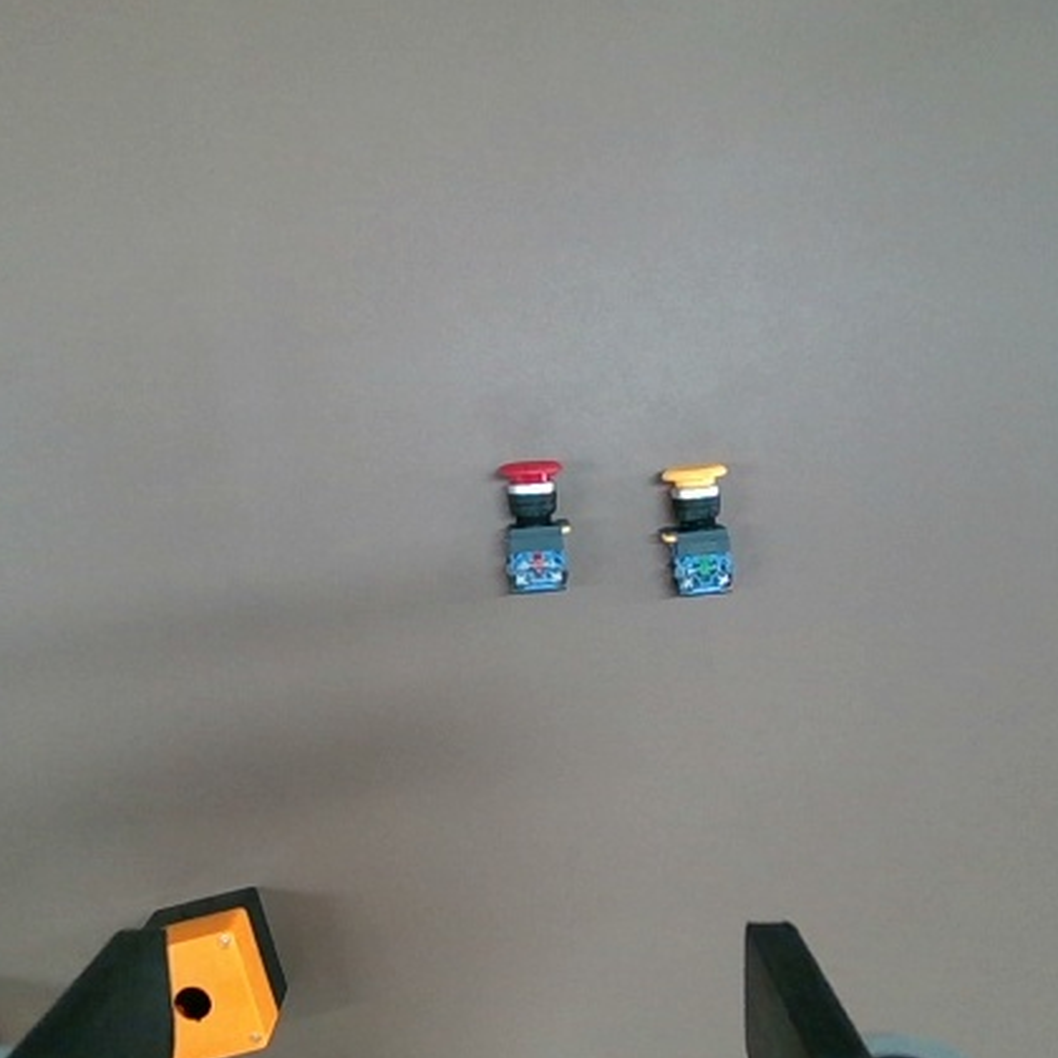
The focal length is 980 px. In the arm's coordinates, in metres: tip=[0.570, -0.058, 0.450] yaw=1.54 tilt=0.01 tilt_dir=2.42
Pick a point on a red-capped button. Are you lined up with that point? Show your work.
Red-capped button: pixel (535, 469)
Going straight down, the gripper lands at: (495, 602)
Gap right in the image ~ 0.024 m
Gap up in the image ~ 0.083 m
Image right, in the arm's axes = (cos(yaw), sin(yaw)) = (cos(1.54), sin(1.54)) = (0.031, 1.000)
Image up, in the arm's axes = (-sin(yaw), cos(yaw)) = (-1.000, 0.031)
Move = gap right * image right + gap up * image up = 0.024 * (0.031, 1.000) + 0.083 * (-1.000, 0.031) = (-0.082, 0.027) m
Target = tip + move = (0.570, -0.058) + (-0.082, 0.027) = (0.488, -0.031) m
Length of the move = sqrt((-0.082)**2 + 0.027**2) = 0.086 m
Lined up (within 0.02 m)? 0.086 >= 0.02, so no
